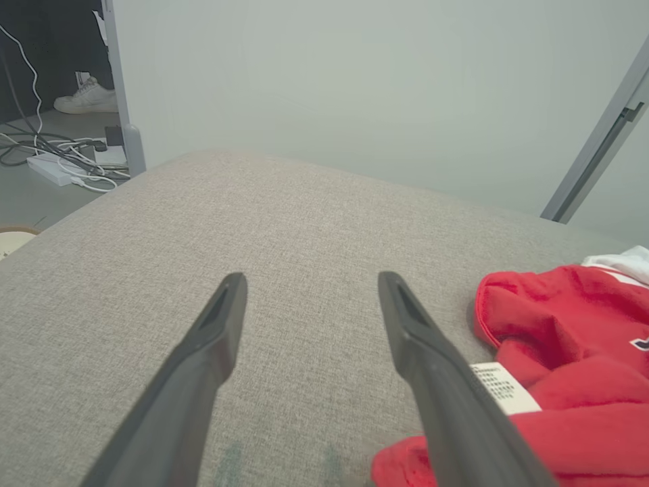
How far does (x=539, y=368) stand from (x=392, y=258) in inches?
5.18

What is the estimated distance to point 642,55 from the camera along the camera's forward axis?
20.55 inches

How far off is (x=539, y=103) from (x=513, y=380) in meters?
0.61

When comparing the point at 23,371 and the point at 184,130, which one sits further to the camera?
the point at 184,130

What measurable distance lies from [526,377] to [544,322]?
0.04 m

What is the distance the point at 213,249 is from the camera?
267 millimetres

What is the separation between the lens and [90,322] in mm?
202

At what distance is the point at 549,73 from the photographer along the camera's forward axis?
56.1cm

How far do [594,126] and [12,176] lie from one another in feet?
5.06

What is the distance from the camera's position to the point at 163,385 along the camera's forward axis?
6.5 centimetres

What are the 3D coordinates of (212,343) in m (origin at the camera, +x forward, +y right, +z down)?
(0.077, -0.026, 0.023)

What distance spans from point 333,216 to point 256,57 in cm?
47.4

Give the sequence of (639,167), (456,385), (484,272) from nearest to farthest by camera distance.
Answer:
(456,385) → (484,272) → (639,167)

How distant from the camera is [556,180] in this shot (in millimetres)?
661

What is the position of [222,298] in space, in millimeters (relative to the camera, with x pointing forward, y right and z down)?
(92, -28, 15)

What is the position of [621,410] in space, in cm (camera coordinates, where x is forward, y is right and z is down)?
(14.2, 12.8, 7.2)

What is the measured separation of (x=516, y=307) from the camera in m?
0.21

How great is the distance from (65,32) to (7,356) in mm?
1744

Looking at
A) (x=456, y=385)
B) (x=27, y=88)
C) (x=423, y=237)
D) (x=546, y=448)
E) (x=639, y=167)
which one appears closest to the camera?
(x=456, y=385)

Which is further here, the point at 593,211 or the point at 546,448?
the point at 593,211

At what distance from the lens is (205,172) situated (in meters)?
0.40

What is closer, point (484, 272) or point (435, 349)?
point (435, 349)

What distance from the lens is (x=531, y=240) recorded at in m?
0.35
